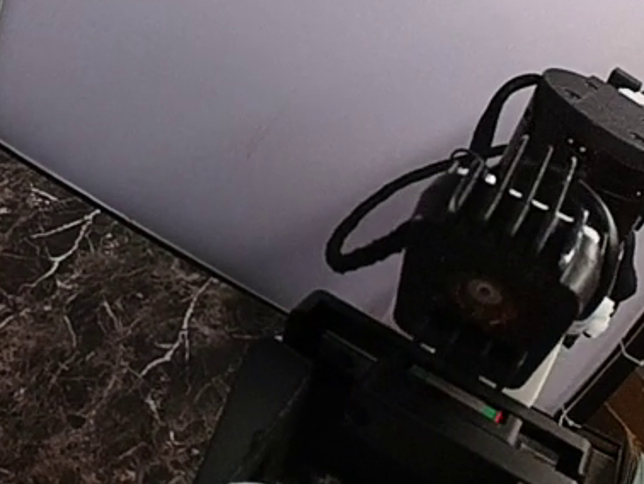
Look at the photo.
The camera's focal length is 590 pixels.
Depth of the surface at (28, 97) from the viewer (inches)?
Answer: 30.5
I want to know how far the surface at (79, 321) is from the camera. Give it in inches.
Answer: 21.9
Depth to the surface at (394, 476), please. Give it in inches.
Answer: 6.4
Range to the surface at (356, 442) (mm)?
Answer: 169
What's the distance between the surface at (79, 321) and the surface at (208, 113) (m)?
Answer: 0.309
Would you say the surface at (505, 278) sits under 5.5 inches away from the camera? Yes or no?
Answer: Yes
